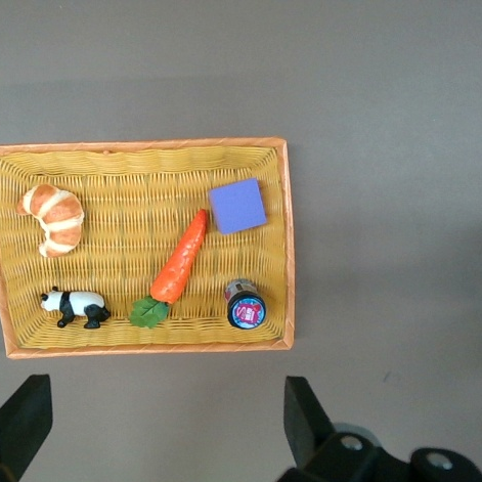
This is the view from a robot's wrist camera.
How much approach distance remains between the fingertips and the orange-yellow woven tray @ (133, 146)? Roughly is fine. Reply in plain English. 0.35 meters along the approach axis.
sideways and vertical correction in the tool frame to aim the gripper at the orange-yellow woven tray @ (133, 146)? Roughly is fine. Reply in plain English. It's 0.06 meters to the left and 0.16 meters up in the gripper's frame.
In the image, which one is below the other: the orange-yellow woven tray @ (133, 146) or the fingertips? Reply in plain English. In the image, the fingertips are below the orange-yellow woven tray @ (133, 146).
